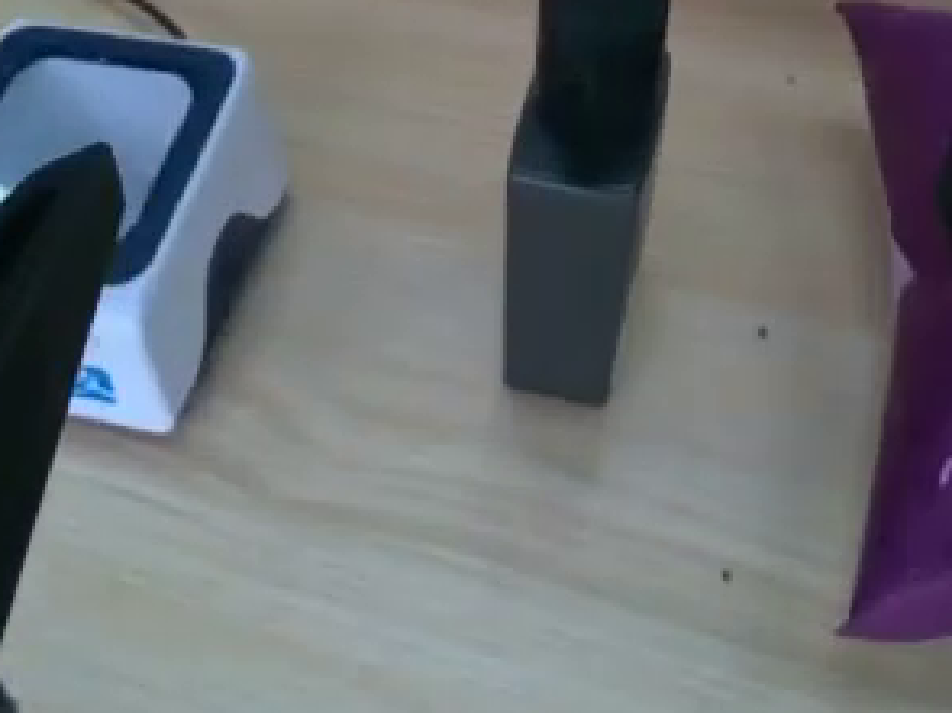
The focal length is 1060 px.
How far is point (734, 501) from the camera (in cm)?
30.8
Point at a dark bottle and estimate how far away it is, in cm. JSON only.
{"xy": [579, 175], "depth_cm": 25.6}
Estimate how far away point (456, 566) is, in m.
0.30
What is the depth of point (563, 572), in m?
0.29
